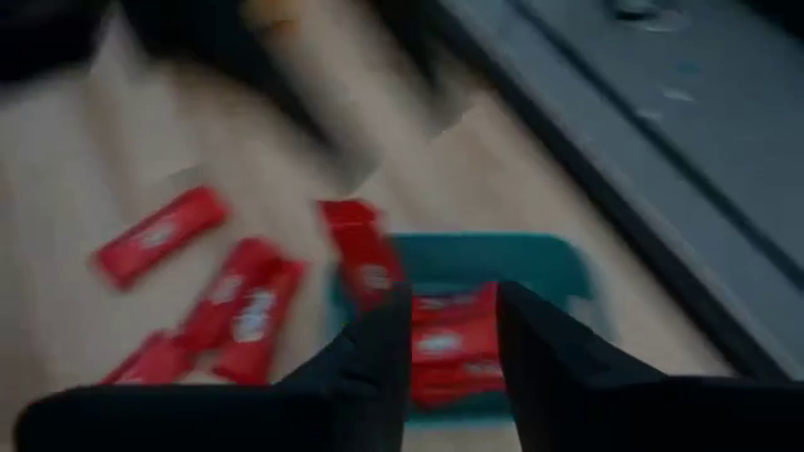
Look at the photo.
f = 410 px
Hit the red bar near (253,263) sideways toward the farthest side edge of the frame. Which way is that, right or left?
right
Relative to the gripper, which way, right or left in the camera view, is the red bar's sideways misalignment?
left
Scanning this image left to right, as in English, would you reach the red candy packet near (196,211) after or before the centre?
before
